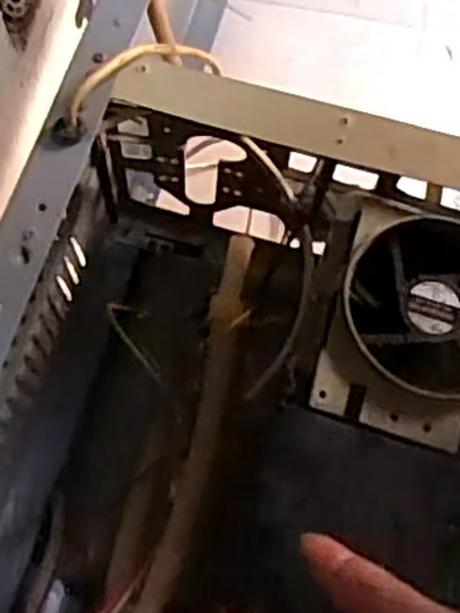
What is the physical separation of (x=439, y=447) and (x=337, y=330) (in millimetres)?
71

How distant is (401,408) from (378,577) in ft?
0.286

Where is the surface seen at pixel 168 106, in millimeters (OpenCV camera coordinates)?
(-33, -108, 443)

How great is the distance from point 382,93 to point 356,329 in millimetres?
1009

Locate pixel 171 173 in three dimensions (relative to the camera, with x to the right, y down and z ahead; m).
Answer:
(-0.043, -0.097, 0.603)

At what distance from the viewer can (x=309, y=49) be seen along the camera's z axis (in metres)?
1.325

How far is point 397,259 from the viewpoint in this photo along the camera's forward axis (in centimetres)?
44.2

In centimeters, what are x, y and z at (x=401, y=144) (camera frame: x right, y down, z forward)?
(9.1, -8.6, 44.2)

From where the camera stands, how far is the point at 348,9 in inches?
52.33

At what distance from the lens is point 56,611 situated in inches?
24.45

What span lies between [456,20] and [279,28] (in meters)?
0.289

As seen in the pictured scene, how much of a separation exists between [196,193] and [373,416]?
0.267 m

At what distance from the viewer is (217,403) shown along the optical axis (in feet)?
1.452

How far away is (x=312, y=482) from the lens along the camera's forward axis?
422mm

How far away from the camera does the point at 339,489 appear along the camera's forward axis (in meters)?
0.420

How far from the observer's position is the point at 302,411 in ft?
1.374

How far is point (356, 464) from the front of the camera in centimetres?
41.8
